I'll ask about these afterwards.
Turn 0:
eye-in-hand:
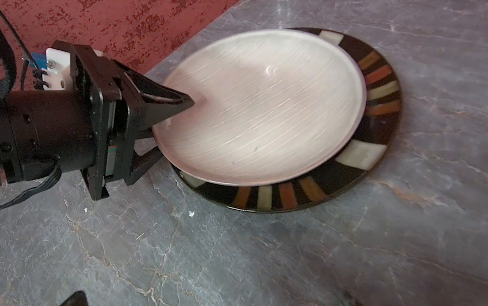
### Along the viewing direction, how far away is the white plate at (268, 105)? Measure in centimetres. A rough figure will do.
About 27cm

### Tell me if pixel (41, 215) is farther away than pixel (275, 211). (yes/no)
Yes

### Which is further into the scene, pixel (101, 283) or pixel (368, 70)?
Pixel (368, 70)

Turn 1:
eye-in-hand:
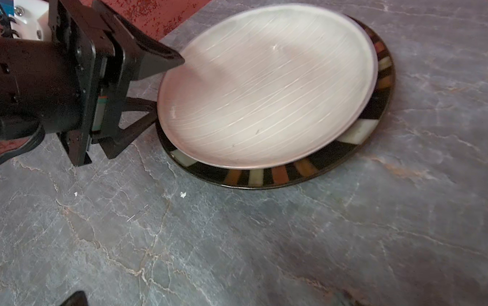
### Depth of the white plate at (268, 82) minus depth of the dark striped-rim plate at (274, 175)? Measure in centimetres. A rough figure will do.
About 7cm

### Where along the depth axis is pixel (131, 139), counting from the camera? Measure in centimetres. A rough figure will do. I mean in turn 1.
About 21cm

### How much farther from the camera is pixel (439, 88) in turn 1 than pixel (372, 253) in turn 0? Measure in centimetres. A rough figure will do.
5cm

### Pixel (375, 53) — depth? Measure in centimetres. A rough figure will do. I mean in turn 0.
About 26cm

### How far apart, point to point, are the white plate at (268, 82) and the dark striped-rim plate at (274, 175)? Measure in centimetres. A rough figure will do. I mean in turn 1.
About 11cm

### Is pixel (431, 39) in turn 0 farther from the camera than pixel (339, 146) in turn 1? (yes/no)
Yes

